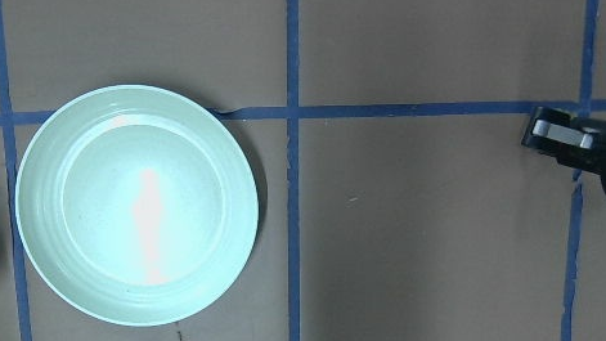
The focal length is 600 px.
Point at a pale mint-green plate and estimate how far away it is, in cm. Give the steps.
Pixel: (138, 205)
Opposite edges: (48, 118), (223, 293)
Span in pixels = sqrt((223 - 48)**2 + (293 - 118)**2) = 247 px
Real span ~ 19.8 cm
Depth = focal length * real span / span in pixels = 600 * 19.8 / 247 = 48.1 cm
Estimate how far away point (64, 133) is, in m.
0.486
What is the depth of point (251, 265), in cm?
51.9
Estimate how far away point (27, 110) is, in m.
0.498
